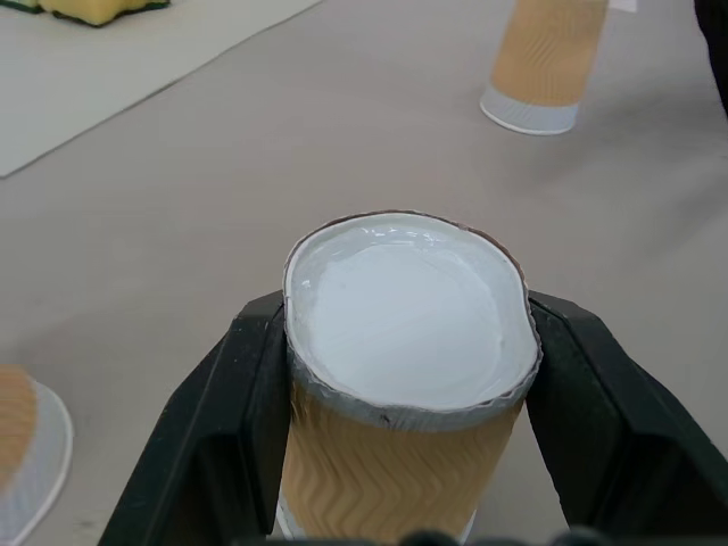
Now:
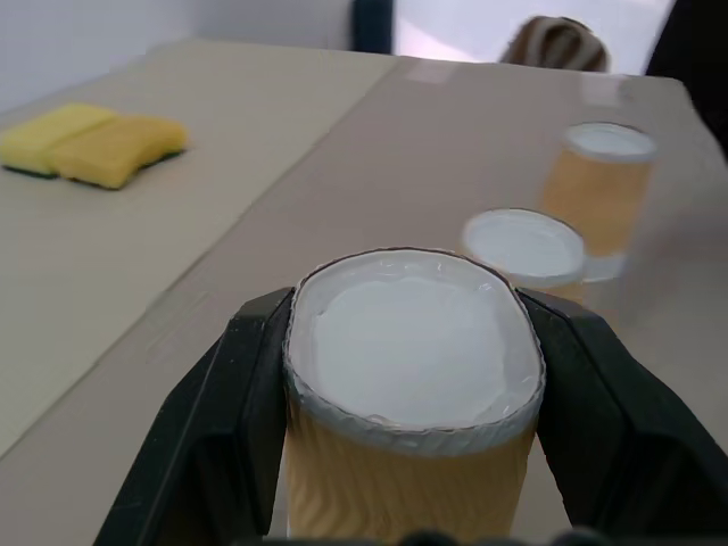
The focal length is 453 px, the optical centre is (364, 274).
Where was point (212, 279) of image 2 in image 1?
[179, 101]
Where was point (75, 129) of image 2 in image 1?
out of view
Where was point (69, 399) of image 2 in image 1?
[33, 174]
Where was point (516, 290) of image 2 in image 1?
on the gripper
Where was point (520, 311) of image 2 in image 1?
on the gripper
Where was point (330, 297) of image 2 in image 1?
moved
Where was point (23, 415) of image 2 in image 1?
out of view
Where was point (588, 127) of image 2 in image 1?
out of view
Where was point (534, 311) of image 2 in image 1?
on the gripper
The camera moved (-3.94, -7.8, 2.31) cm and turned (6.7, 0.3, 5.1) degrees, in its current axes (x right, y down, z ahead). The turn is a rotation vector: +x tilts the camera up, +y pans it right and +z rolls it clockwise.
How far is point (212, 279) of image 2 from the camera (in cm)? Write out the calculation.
In image 1: (179, 101)
Lens distortion: small
With the camera's turn undone = (179, 101) rotated by (-6.7, -0.3, -5.1) degrees = (171, 175)
Parallax in y = 175 - 279 = -104 px
Pixels from centre = 175 - 274 = -99 px
Depth = (focal length * move down - pixels from centre * move ahead) / parallax = (453 * (-7.8) - (-99) * 2.31) / (-104) = (-3533.4 - (-228.69)) / (-104) = -3304.71 / (-104) = 31.8 cm
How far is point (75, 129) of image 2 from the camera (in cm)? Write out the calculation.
In image 1: out of view, so can't triangulate
Depth ≈ 44.8 cm
